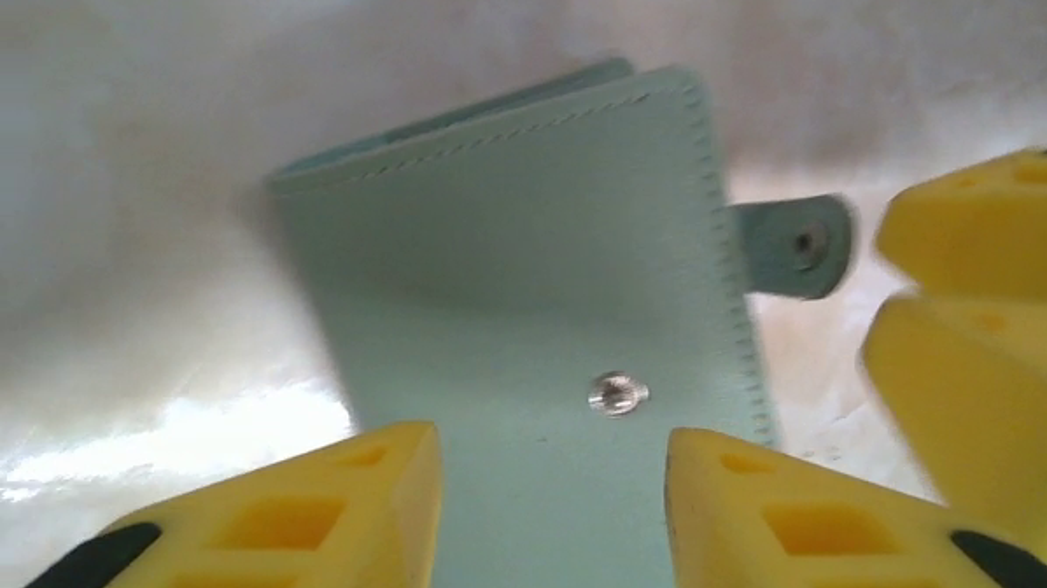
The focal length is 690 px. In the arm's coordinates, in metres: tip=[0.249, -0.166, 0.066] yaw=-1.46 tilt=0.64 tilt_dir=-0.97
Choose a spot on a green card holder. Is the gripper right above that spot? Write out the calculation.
Green card holder: at (527, 261)
Spot straight below the gripper: (460, 382)
Gap right in the picture ≈ 0.009 m
Gap up in the picture ≈ 0.021 m
Picture right, in the arm's axes = (cos(yaw), sin(yaw)) = (cos(-1.46), sin(-1.46)) = (0.111, -0.994)
Picture up, in the arm's axes = (-sin(yaw), cos(yaw)) = (0.994, 0.111)
Move = gap right × picture right + gap up × picture up = 0.009 × (0.111, -0.994) + 0.021 × (0.994, 0.111) = (0.022, -0.007) m
Goal = tip + move = (0.249, -0.166) + (0.022, -0.007) = (0.271, -0.173) m
Length of the move = √(0.022² + (-0.007)²) = 0.023 m
Lined up (within 0.02 m)? 0.023 ≥ 0.02, so no
